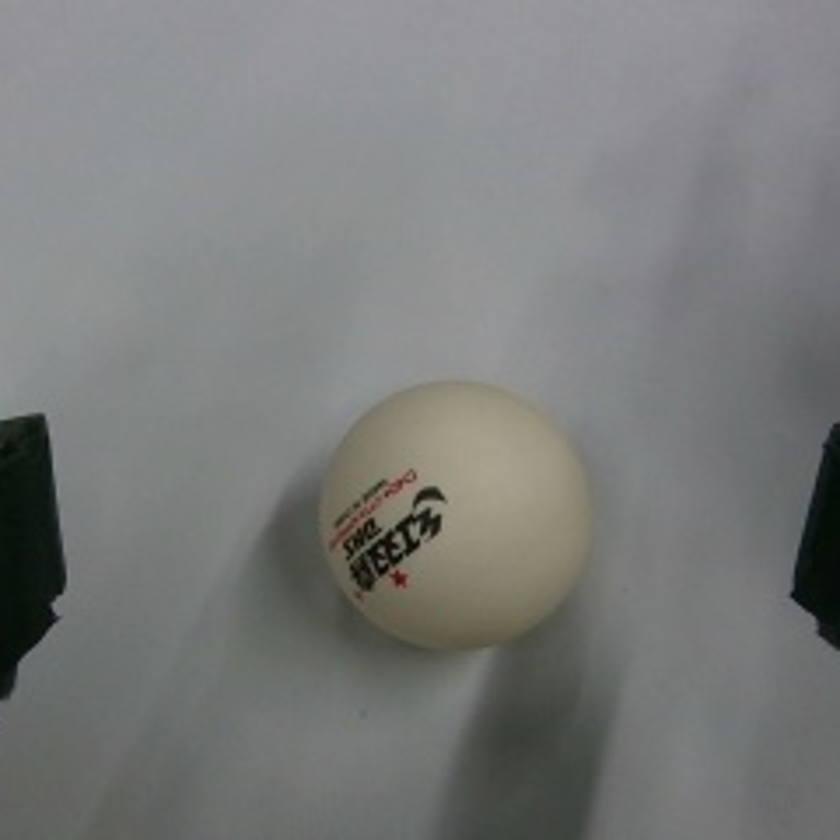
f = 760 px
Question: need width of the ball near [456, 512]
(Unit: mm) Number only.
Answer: 38

